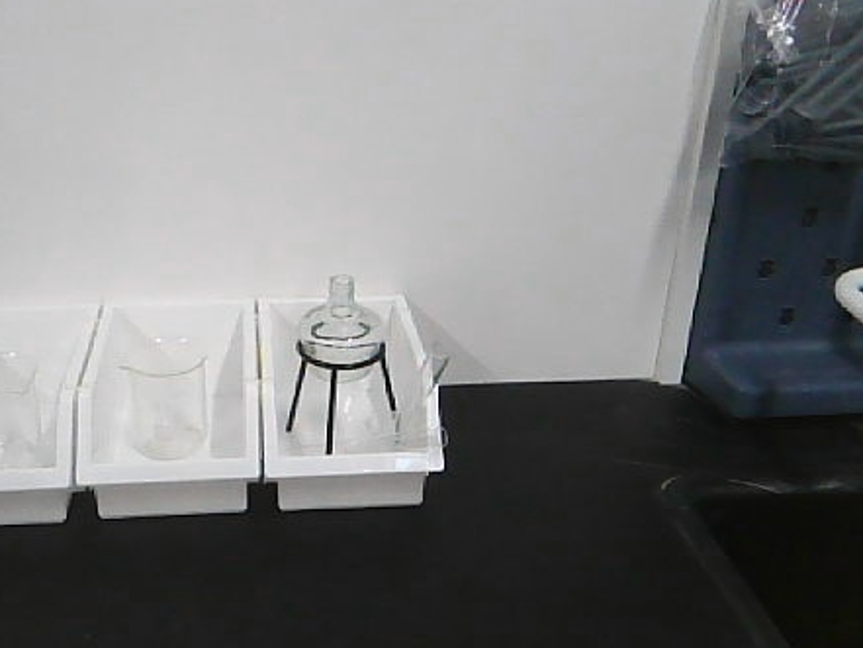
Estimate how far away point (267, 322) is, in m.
0.982
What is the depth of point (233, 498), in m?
0.847
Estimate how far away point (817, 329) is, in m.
1.041
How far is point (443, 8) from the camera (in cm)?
90.1
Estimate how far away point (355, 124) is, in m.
0.938
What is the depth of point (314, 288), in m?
1.004
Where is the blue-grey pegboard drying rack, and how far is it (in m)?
(772, 337), 1.048 m
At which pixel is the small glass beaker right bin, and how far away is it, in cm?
(417, 400), 83.9 cm
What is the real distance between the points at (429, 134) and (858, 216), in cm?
45.7
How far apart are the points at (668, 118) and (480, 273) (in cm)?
24.1
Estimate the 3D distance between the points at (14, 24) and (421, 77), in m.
0.381
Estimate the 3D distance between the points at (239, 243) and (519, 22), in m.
0.346
